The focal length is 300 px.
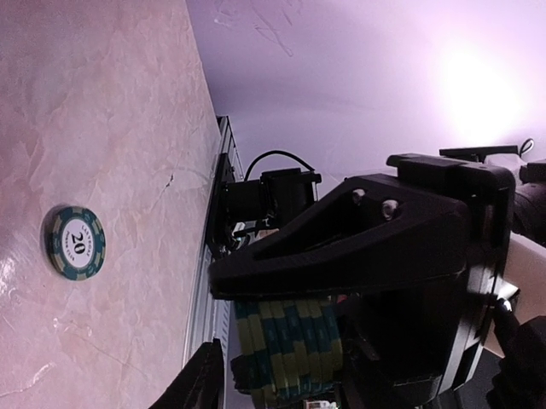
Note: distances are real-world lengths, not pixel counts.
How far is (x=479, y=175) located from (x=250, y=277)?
0.081 metres

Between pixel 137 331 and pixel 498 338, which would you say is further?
pixel 137 331

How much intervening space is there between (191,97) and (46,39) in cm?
26.8

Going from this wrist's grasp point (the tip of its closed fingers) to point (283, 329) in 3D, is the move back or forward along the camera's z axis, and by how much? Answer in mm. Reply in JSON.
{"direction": "back", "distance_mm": 19}

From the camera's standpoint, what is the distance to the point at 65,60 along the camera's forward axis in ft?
0.439

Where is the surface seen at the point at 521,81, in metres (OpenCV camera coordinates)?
(0.603, -0.302, 0.516)

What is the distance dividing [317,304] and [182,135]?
30.0cm

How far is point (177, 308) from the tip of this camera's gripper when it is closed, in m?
0.197

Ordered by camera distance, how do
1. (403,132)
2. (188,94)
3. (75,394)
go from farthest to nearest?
1. (403,132)
2. (188,94)
3. (75,394)

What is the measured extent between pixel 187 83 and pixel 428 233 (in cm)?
36.9

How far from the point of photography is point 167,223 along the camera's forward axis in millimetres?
271

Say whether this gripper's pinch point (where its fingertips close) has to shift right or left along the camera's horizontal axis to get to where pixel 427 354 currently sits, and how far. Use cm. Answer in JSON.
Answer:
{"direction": "right", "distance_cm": 6.0}

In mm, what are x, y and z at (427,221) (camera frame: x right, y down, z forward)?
(43, 5, 77)

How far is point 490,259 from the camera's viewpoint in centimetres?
8.5

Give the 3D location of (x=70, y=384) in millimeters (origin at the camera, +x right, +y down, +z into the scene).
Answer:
(-104, 92, 109)

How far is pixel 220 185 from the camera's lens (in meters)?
0.453

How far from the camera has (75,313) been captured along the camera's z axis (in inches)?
5.10

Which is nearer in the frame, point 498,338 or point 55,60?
point 498,338

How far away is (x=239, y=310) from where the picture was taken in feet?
0.260

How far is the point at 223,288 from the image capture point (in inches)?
3.27

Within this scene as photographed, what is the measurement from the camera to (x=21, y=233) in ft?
0.335

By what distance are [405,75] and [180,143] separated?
1.531 ft

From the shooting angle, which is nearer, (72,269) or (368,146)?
(72,269)

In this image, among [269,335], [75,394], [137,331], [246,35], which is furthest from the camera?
[246,35]

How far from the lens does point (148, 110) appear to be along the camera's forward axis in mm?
248

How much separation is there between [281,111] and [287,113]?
1.2cm

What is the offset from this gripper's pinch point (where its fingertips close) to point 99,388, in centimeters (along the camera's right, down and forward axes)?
(-10.1, 5.5, 3.6)
